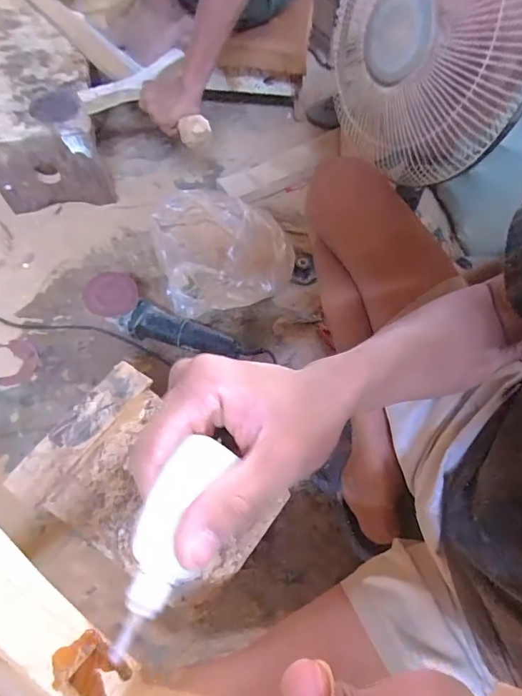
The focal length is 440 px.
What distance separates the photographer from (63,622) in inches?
6.71

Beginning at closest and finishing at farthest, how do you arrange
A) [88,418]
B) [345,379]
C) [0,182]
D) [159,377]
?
[345,379], [88,418], [159,377], [0,182]

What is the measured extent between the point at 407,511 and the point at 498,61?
57.9 cm

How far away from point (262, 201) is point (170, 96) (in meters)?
0.285

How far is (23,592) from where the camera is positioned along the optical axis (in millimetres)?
170

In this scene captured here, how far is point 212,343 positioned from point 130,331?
15.8 centimetres

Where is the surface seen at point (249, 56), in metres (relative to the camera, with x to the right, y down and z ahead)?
(-0.019, -0.603, 1.014)

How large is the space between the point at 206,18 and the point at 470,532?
800mm

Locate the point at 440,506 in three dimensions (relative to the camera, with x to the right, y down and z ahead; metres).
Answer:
(0.190, 0.171, 0.430)

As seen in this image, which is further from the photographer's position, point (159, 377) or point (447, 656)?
point (159, 377)

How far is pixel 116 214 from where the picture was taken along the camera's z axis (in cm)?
107.0

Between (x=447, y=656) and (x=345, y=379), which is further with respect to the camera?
(x=447, y=656)

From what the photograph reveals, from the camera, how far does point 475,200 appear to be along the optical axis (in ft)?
3.036

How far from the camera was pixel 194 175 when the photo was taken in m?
1.139

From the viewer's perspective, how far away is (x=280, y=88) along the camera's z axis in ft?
3.755

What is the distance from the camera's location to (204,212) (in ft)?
3.172

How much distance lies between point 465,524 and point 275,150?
971mm

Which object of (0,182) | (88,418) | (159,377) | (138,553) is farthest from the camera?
(0,182)

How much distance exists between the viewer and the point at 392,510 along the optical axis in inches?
23.77

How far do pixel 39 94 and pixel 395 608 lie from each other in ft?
3.579

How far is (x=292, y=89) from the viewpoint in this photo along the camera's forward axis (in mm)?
1158

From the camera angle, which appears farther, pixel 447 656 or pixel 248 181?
pixel 248 181

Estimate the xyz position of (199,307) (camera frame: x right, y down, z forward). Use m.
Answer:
(-0.121, -0.071, 0.914)
